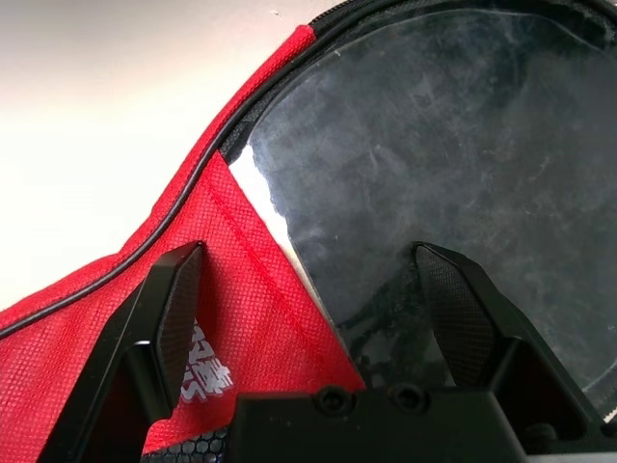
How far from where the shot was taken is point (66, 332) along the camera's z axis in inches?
5.16

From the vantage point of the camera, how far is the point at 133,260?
0.133 meters

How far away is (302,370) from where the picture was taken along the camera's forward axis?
0.445 feet

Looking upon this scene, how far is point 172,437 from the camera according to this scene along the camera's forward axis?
5.24 inches

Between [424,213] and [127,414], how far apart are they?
115mm

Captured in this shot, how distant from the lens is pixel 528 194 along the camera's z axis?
0.481 feet

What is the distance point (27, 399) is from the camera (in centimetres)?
12.9

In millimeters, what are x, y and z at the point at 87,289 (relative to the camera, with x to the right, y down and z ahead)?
(-76, 21, 132)

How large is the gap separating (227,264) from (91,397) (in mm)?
72

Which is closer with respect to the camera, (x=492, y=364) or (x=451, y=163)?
(x=492, y=364)

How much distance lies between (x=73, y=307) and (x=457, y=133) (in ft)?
0.508

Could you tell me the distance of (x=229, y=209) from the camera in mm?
137

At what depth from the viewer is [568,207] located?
146 mm

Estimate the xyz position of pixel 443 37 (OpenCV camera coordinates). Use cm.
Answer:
(5.4, -7.4, 14.4)

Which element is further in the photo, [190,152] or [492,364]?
[190,152]

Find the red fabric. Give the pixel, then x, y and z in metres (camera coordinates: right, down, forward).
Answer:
[241,318], at (-0.022, 0.031, 0.133)

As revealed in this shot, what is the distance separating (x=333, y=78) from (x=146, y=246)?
92mm
